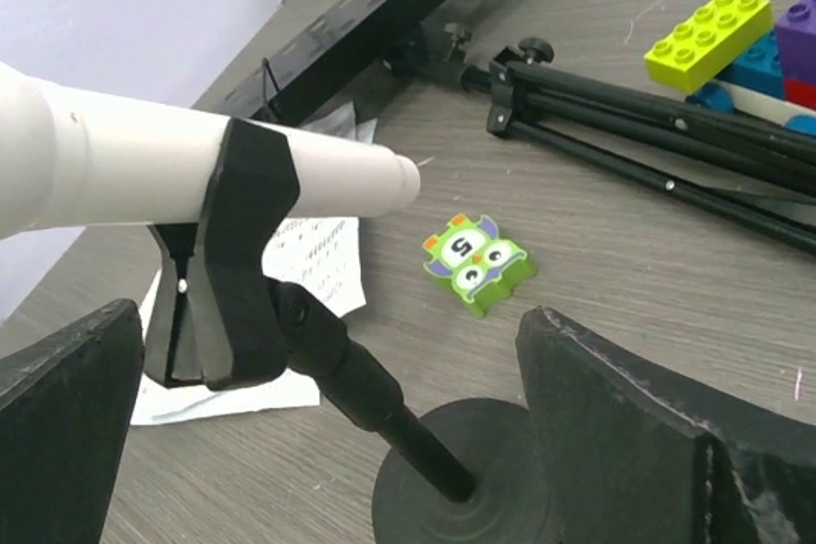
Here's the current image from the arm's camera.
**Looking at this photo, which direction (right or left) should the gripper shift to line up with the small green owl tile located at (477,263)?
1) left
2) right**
2

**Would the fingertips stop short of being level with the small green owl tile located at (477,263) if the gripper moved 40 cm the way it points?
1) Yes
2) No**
2

